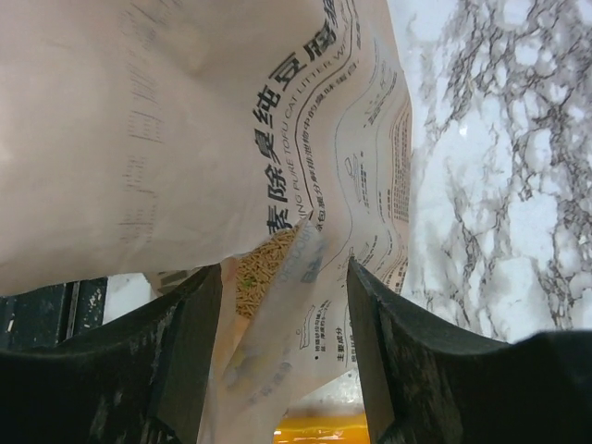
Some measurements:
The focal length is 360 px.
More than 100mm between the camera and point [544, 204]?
yep
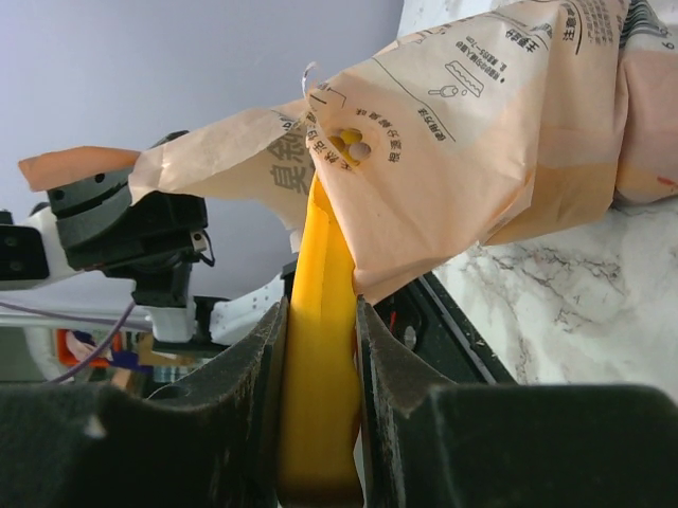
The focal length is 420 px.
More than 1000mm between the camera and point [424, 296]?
nope
